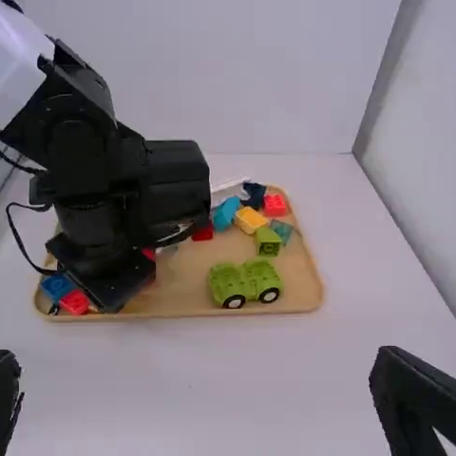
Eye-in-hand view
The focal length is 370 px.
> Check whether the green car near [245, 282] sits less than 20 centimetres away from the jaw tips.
no
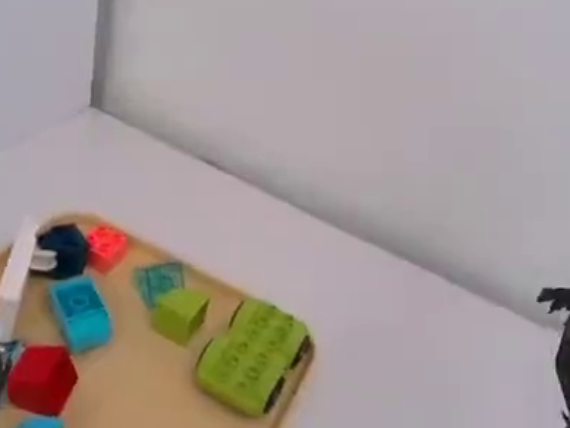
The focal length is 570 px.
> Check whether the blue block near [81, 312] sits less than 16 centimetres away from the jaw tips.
no
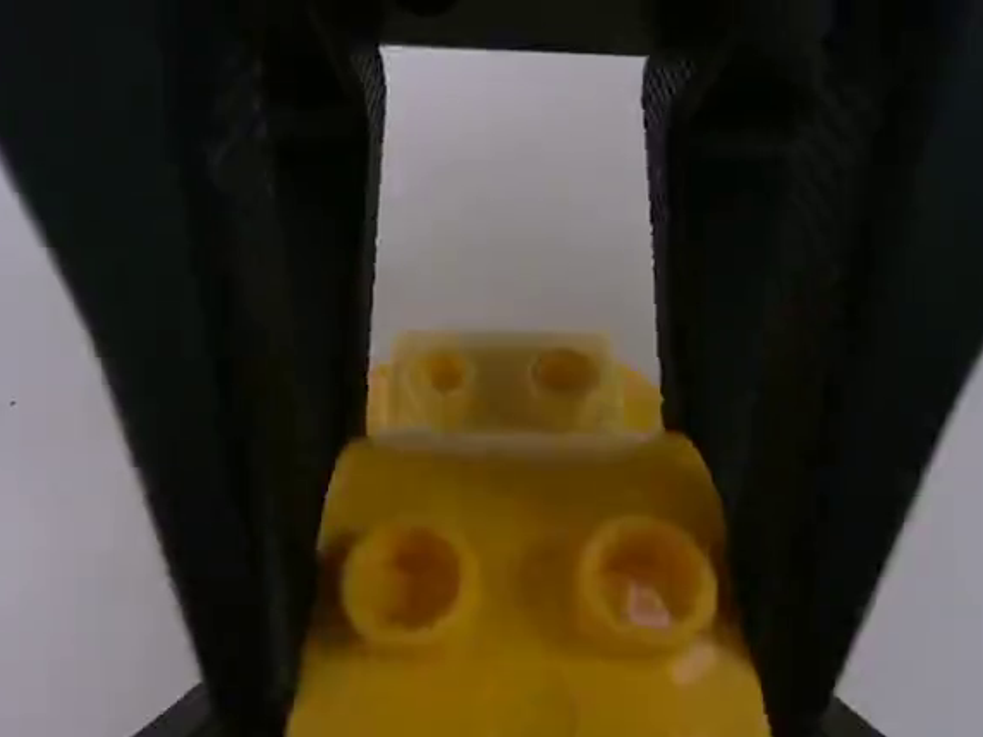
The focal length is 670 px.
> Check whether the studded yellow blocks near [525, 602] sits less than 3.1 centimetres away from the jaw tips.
no
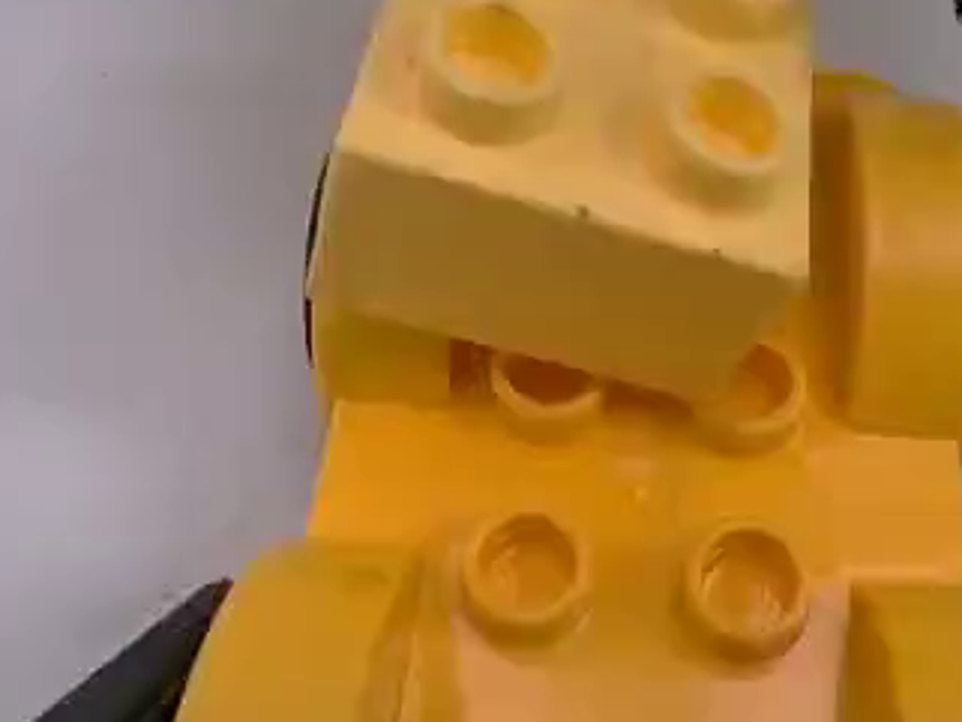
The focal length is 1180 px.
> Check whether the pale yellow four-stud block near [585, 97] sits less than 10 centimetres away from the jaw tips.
yes
